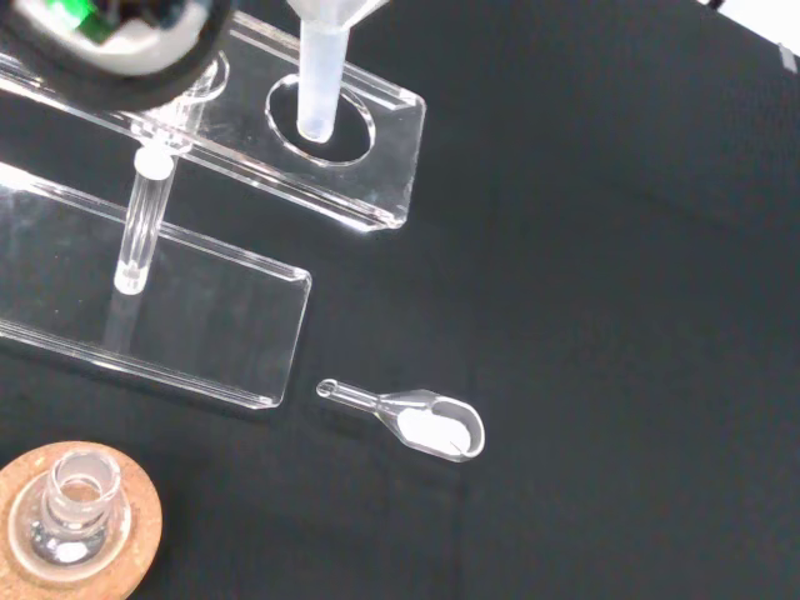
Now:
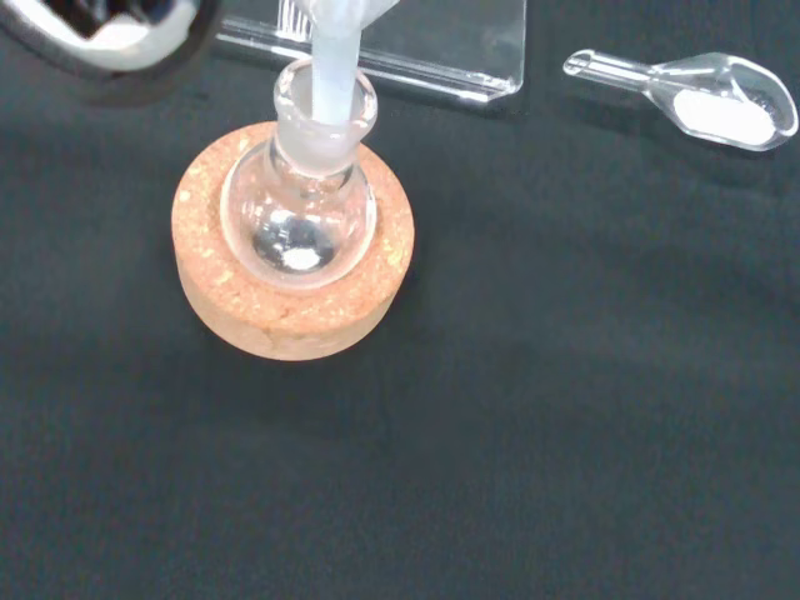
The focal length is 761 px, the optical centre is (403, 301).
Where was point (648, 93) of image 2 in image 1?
[376, 413]
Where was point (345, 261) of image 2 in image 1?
[103, 558]
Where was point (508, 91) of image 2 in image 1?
[270, 406]
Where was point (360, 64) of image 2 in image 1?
[158, 377]
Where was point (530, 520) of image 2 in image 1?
out of view
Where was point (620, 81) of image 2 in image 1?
[356, 404]
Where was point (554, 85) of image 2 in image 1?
[310, 399]
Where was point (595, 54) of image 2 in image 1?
[338, 384]
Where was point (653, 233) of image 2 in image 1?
[362, 525]
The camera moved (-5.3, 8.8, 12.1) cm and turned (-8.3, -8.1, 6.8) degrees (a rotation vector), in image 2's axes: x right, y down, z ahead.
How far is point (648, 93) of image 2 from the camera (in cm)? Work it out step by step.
Match in image 1: (376, 413)
Lens distortion: small
Corrected for the turn = (376, 413) rotated by (8.3, 8.1, -6.8) degrees = (490, 298)
Shift in y = 298 - 93 = 205 px
Pixels from centre = 298 - 301 = -3 px
Depth = (focal length * move down - pixels from centre * move ahead) / shift = (761 * 8.8 - (-3) * 12.1) / 205 = (6696.8 - (-36.3)) / 205 = 6733.1 / 205 = 32.8 cm
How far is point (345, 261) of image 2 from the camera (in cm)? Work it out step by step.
Match in image 1: (103, 558)
Lens distortion: small
Corrected for the turn = (103, 558) rotated by (8.3, 8.1, -6.8) degrees = (254, 457)
Shift in y = 457 - 261 = 196 px
Pixels from centre = 457 - 301 = 156 px
Depth = (focal length * move down - pixels from centre * move ahead) / shift = (761 * 8.8 - 156 * 12.1) / 196 = (6696.8 - 1887.6) / 196 = 4809.2 / 196 = 24.5 cm
